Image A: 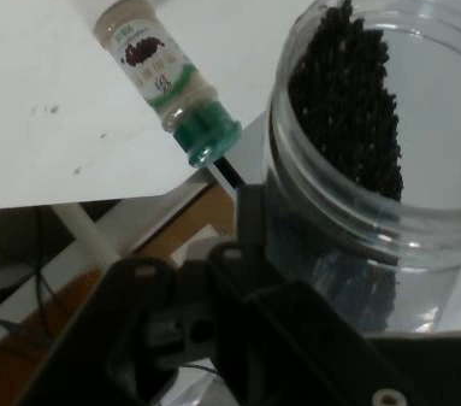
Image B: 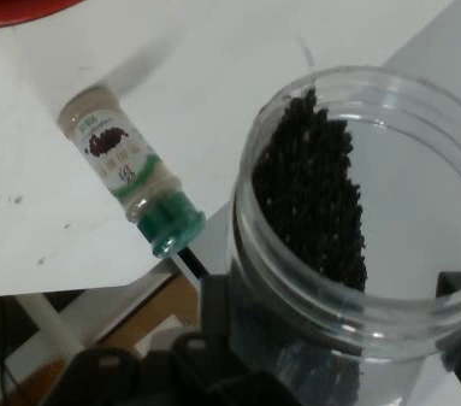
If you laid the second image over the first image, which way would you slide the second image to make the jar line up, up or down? Up.
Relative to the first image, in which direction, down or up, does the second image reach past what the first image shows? Up.
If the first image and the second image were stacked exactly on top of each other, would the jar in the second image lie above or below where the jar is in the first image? Below.
